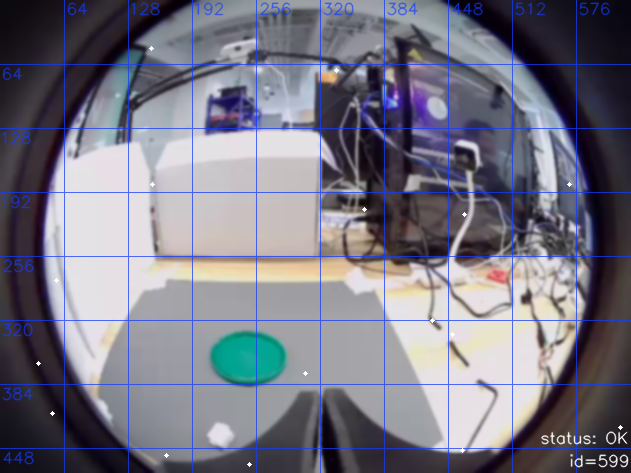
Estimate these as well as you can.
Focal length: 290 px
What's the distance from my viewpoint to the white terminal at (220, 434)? approx. 14.6 centimeters
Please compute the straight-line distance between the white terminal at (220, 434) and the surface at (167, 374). approx. 11.8 centimeters
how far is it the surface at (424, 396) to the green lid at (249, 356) approx. 19.5 centimeters
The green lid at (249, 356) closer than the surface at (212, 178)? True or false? true
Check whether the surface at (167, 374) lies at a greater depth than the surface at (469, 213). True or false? false
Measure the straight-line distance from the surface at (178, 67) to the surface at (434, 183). approx. 415.9 centimeters
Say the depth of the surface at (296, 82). approx. 448.1 centimeters
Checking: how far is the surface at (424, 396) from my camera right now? approx. 21.3 centimeters
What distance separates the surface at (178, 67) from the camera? approx. 260.4 centimeters
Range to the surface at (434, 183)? approx. 46.8 centimeters
